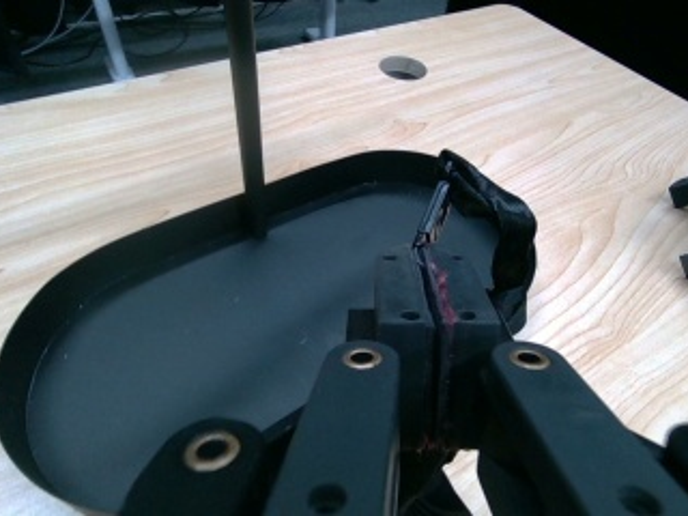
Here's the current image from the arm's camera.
Which has the larger depth value, the spot at pixel <9, 164> or the spot at pixel <220, 405>? Answer in a sentence.
Depth comparison of the spot at pixel <9, 164> and the spot at pixel <220, 405>: the farther is the spot at pixel <9, 164>.
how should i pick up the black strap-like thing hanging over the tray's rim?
grip it firmly and lift slowly
Depth to the oval tray at pixel <132, 252>, please. (Unit: millimetres) Answer in a sentence.
The camera is separated from the oval tray at pixel <132, 252> by 270 millimetres.
How far is the spot at pixel <151, 383> from me, looking through this camera? (Unit: millimetres) Answer in a sentence.
Seen from the camera, the spot at pixel <151, 383> lies at a depth of 241 millimetres.
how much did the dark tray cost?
i can't tell its price from a photo.
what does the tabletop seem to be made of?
it looks like light wood or a wood-grain laminate.
